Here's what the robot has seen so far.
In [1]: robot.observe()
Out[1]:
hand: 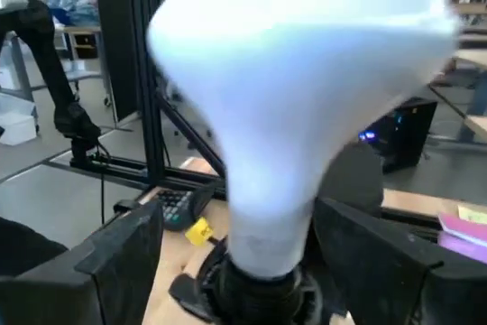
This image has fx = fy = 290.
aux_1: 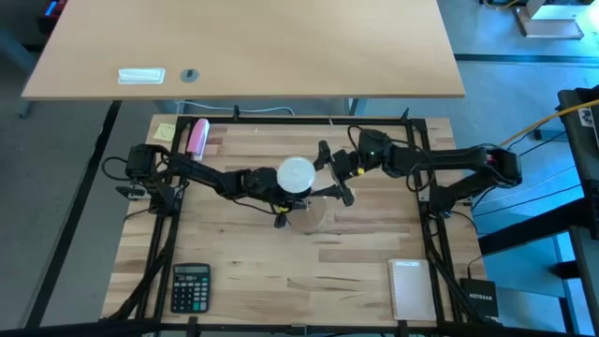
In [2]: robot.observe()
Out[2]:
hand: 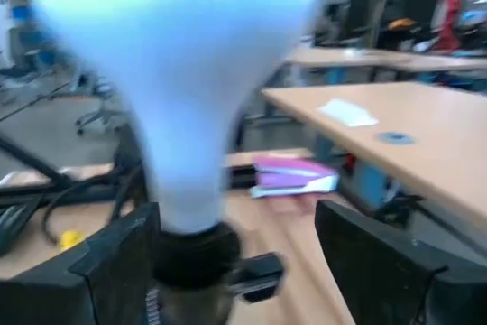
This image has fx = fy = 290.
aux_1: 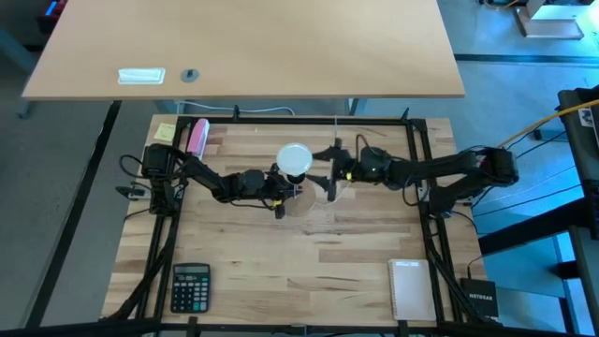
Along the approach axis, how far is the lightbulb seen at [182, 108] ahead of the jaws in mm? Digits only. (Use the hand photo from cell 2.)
10
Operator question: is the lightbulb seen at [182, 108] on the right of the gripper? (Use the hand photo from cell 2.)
no
